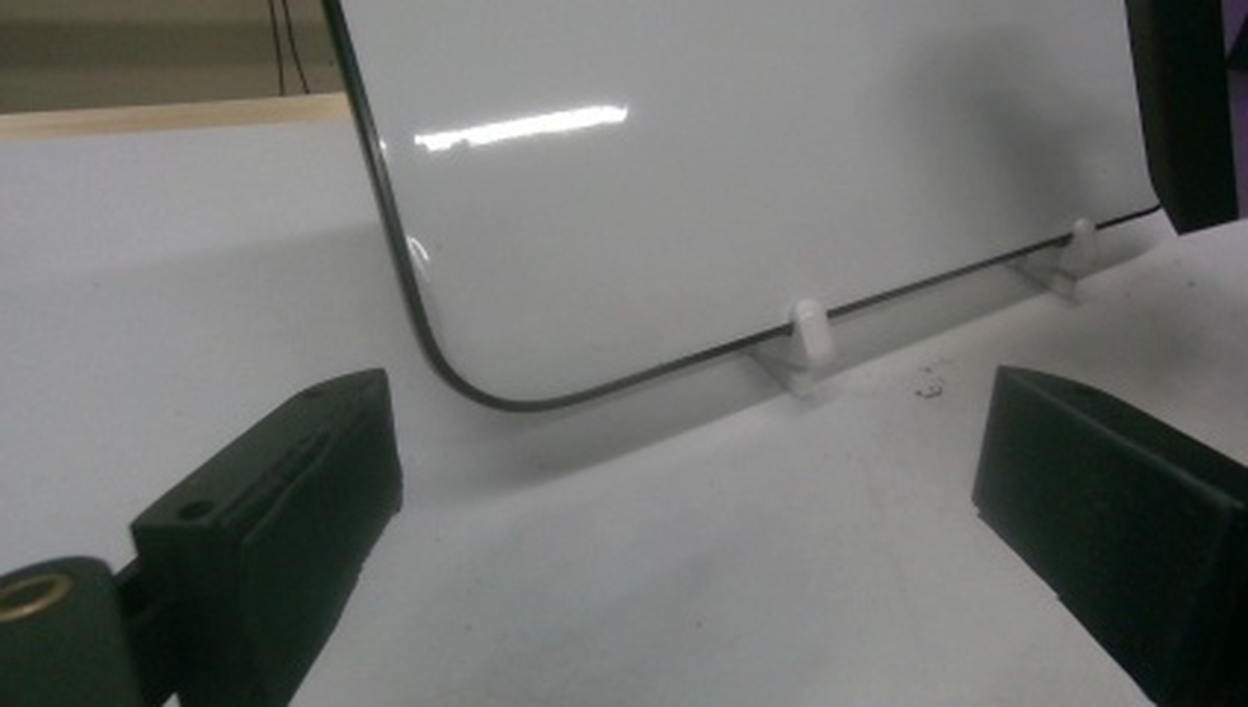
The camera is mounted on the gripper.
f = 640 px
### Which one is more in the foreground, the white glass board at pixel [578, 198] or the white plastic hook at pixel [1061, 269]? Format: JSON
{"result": "white glass board"}

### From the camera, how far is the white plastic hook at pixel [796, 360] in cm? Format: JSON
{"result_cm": 22.2}

